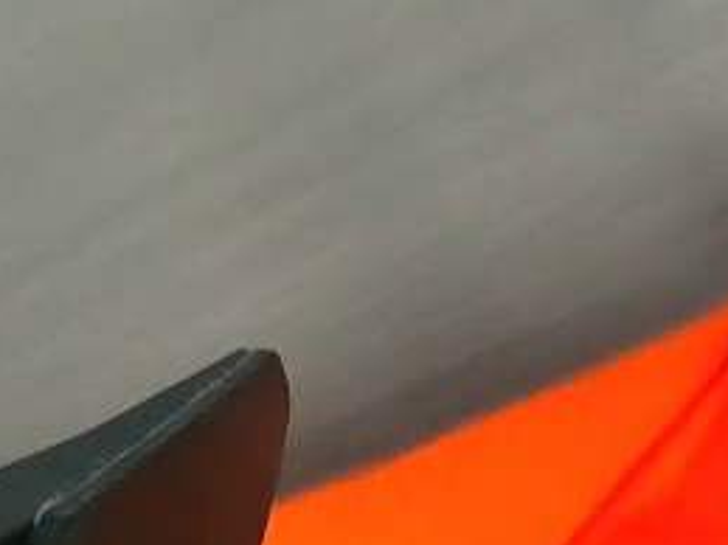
Estimate the camera's range to the spot at (661, 380). Answer in a sentence.
The spot at (661, 380) has a depth from the camera of 13.3 in.
If I drew a straight line from the spot at (428, 450) to the spot at (347, 63), how long would it be? Answer in a sentence.
The Euclidean distance from the spot at (428, 450) to the spot at (347, 63) measures 5.6 in.
How far away does the spot at (254, 338) sit from the point where this was shot? Answer in a sentence.
The estimated depth of the spot at (254, 338) from the camera is 16.9 in.
